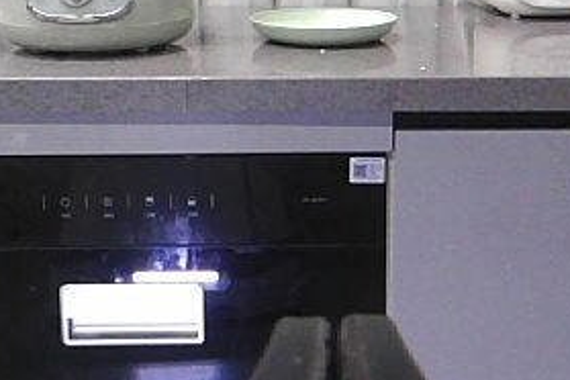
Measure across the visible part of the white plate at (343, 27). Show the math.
Actual size ≈ 17.6 cm
Endpoints: (256, 27), (391, 27)
Size in pixels = 391 − 256 = 135 px
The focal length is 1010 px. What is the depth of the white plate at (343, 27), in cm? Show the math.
Distance from the camera = focal length × actual size / size in pixels = 1010 × 17.6 / 135 = 131.7 cm
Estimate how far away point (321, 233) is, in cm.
117.3
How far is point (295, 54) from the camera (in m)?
1.25
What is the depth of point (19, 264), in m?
1.17
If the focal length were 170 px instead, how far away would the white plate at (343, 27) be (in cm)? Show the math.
Distance from the camera = focal length × actual size / size in pixels = 170 × 17.6 / 135 = 22.2 cm
